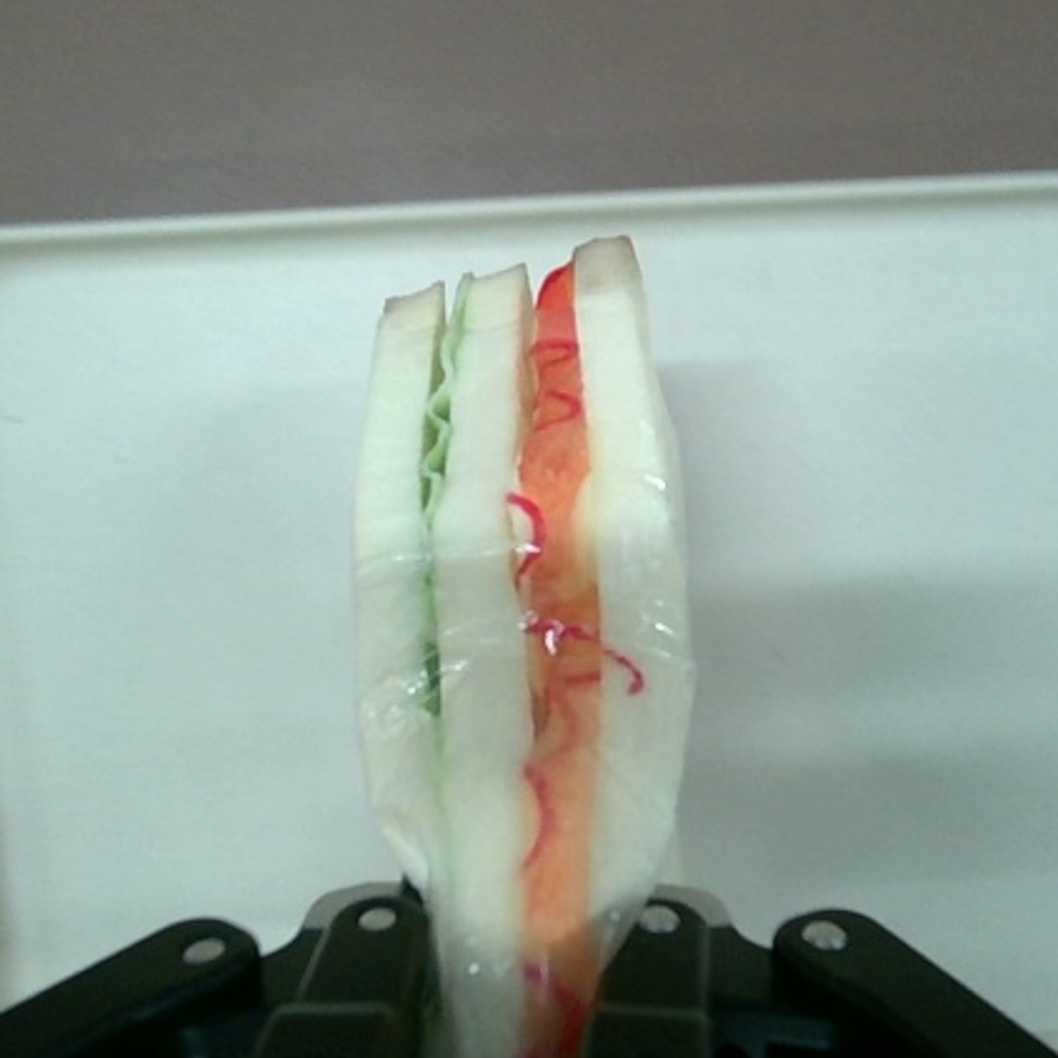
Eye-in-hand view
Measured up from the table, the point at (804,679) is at 0.00 metres.
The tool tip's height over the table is 0.11 metres.
